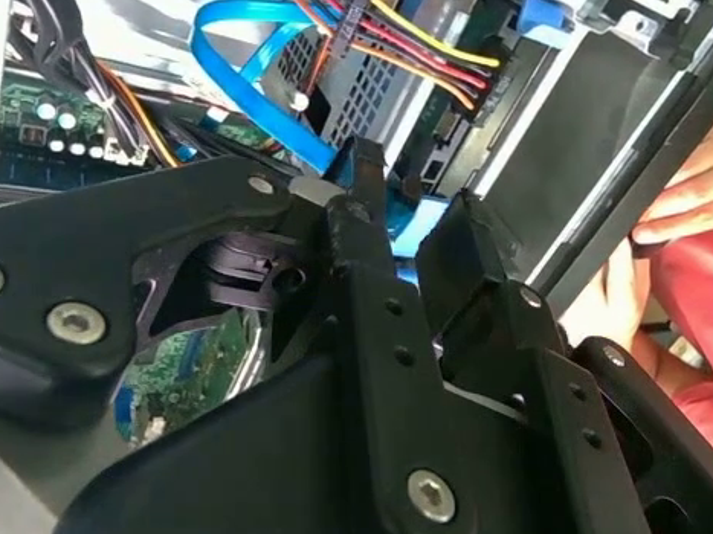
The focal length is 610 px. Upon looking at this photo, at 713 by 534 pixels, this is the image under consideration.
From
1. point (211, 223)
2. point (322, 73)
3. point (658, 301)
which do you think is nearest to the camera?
point (211, 223)

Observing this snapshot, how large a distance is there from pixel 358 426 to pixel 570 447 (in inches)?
1.16

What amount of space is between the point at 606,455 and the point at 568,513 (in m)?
0.014

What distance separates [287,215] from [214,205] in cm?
1.5

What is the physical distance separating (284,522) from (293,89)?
225 mm

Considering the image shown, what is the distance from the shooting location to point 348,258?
100mm

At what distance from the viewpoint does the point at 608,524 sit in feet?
0.230

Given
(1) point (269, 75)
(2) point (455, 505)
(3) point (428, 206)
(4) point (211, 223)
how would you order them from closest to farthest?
(2) point (455, 505)
(4) point (211, 223)
(3) point (428, 206)
(1) point (269, 75)

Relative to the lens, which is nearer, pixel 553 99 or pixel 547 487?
pixel 547 487

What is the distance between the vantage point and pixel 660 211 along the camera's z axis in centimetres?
46.0

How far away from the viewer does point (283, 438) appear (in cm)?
7.1

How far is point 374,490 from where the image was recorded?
0.062m

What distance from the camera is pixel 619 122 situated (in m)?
0.224

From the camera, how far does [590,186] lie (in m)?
0.226

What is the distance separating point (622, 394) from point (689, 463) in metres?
0.016

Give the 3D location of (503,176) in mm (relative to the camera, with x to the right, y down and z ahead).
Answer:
(72, -45, 296)

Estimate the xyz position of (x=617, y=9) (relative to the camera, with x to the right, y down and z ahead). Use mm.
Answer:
(82, -81, 184)

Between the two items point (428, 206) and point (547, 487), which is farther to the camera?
point (428, 206)

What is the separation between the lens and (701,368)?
0.734 metres

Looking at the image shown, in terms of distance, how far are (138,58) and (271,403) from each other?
27.3 centimetres

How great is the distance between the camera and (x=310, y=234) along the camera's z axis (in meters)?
0.111

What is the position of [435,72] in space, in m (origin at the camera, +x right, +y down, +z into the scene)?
(0.024, -0.059, 0.179)
